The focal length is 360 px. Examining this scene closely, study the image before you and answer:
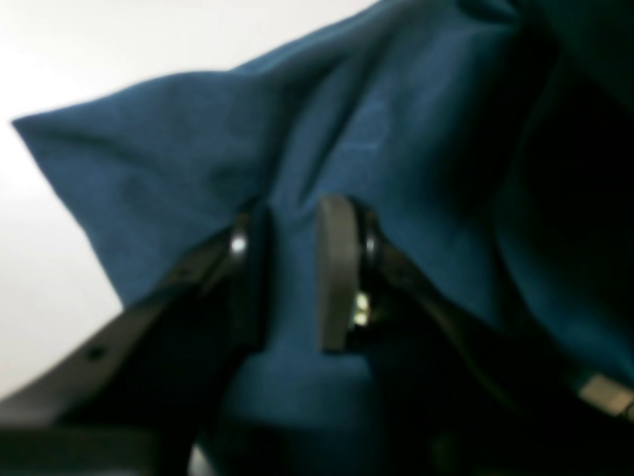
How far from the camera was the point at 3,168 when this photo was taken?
0.310 ft

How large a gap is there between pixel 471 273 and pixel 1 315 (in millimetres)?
142

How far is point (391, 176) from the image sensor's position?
115 millimetres

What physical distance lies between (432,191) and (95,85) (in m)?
0.106

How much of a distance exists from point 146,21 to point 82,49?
0.021 metres

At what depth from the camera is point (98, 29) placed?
0.335 ft

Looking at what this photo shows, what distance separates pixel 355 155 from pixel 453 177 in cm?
3.3

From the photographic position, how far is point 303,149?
0.111 m

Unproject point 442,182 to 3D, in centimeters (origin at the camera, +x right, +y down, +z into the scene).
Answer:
(4.0, -1.8, 11.8)

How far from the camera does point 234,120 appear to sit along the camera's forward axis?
103 millimetres

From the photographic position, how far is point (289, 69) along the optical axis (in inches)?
4.17

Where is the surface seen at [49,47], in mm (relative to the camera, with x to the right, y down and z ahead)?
(-76, -54, 98)

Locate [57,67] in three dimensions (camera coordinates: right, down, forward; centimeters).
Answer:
(-7.4, -4.9, 9.8)

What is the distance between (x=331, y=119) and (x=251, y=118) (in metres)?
0.025

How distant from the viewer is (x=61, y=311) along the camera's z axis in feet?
0.324

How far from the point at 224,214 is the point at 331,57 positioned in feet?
0.188

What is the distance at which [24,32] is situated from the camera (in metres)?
0.096

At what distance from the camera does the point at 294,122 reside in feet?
0.361
